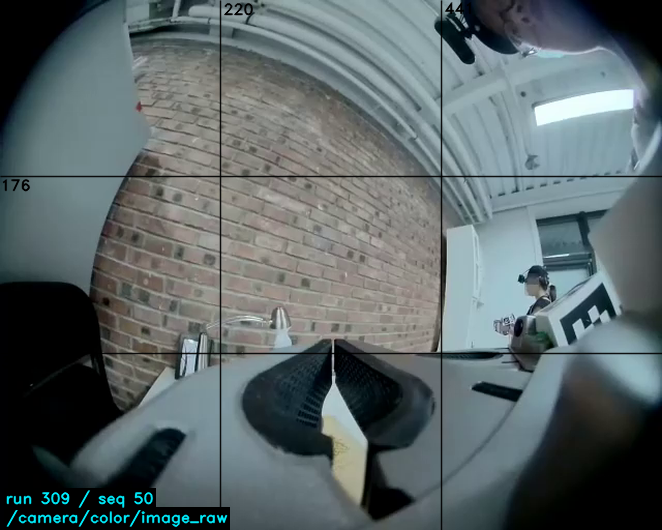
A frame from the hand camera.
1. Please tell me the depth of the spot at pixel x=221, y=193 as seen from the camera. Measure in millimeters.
459 millimetres
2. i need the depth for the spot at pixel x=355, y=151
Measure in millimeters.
817 millimetres
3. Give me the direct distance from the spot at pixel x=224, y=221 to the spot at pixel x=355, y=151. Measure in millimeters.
815 millimetres
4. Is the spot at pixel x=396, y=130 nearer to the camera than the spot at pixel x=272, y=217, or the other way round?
the spot at pixel x=272, y=217
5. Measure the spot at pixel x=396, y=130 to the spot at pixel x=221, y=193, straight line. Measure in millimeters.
1500 millimetres
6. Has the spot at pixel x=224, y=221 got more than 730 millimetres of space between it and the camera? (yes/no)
no
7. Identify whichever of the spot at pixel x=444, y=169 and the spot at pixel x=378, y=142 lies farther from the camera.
the spot at pixel x=444, y=169
